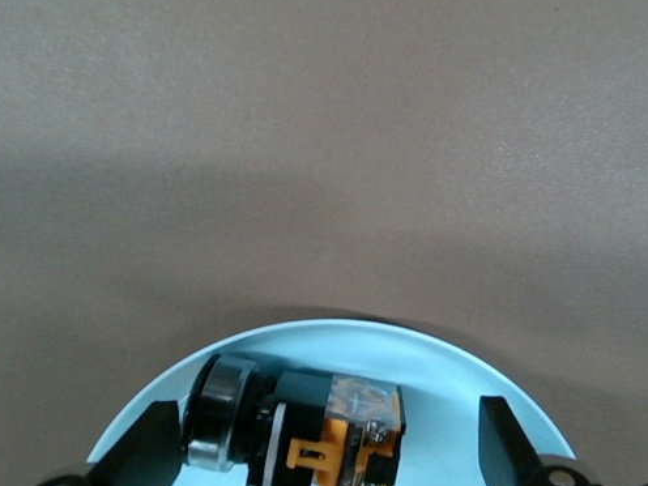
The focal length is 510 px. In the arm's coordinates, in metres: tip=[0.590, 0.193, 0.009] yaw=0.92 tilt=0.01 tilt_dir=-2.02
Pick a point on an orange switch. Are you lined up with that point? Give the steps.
Orange switch: pixel (325, 450)
Where the gripper would land: (332, 408)
Error right in the image ≈ -0.002 m
Error up in the image ≈ -0.006 m
Image right, in the arm's axes = (cos(yaw), sin(yaw)) = (cos(0.92), sin(0.92)) = (0.606, 0.796)
Image up, in the arm's axes = (-sin(yaw), cos(yaw)) = (-0.796, 0.606)
Move = error right × image right + error up × image up = -0.002 × (0.606, 0.796) + (-0.006) × (-0.796, 0.606) = (0.004, -0.005) m
Goal = tip + move = (0.590, 0.193) + (0.004, -0.005) = (0.594, 0.188) m
Length of the move = √(0.004² + (-0.005)²) = 0.006 m
Lined up (within 0.02 m)? 0.006 < 0.02, so yes
